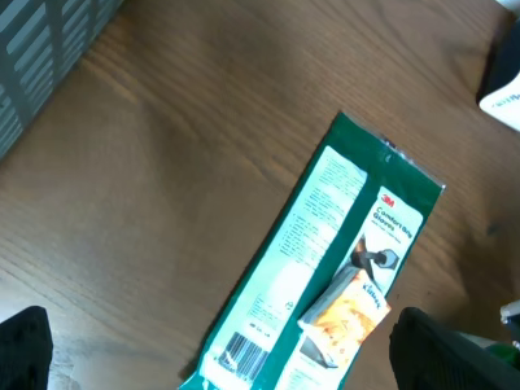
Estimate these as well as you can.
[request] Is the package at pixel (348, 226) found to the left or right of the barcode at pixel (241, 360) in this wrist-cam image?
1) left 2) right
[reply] 2)
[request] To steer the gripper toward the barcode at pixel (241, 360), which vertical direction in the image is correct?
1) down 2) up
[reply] 1)
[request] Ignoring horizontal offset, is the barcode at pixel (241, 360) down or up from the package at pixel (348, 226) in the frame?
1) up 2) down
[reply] 2)
